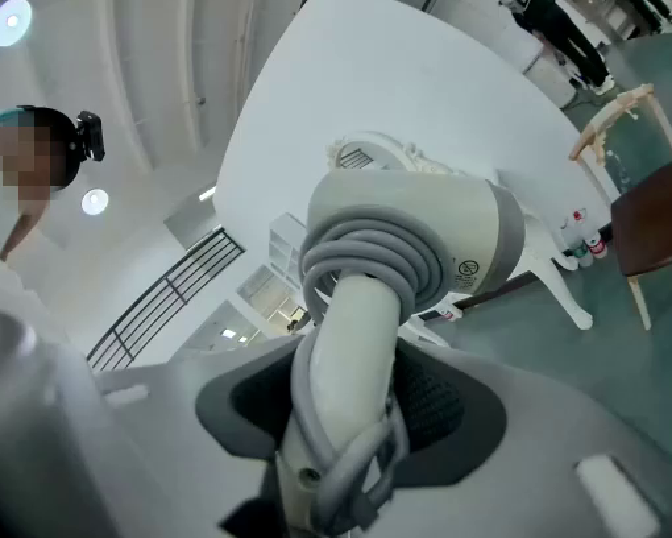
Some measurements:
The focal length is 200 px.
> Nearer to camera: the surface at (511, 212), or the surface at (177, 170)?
the surface at (511, 212)
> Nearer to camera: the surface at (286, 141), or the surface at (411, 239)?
the surface at (411, 239)
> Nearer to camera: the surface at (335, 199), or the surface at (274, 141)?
the surface at (335, 199)
